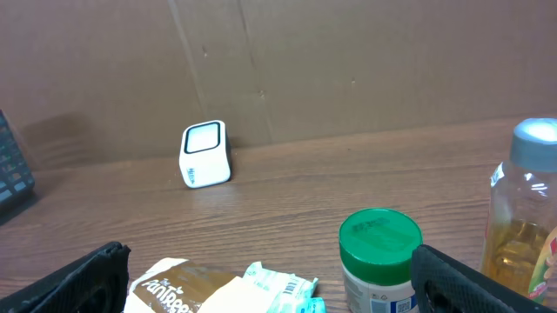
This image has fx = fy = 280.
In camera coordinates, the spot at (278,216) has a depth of 41.0 centimeters.
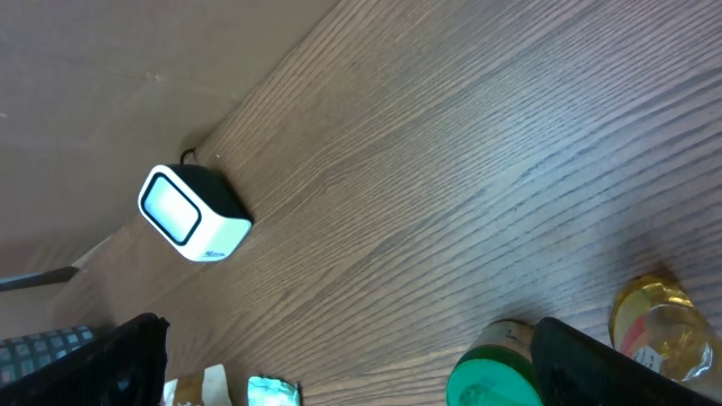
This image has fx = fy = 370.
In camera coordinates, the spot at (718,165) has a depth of 23.8 centimeters.
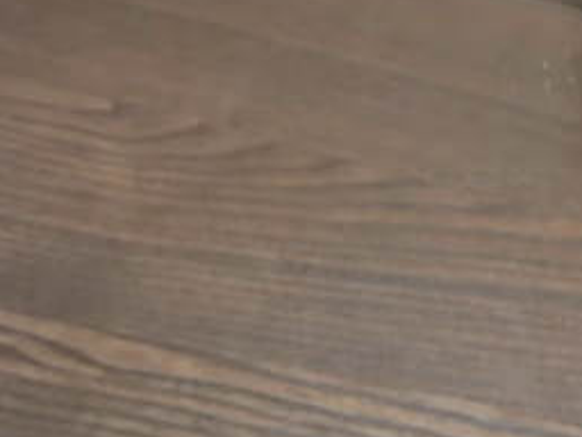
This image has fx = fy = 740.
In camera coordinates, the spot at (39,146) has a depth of 30.6 centimeters.
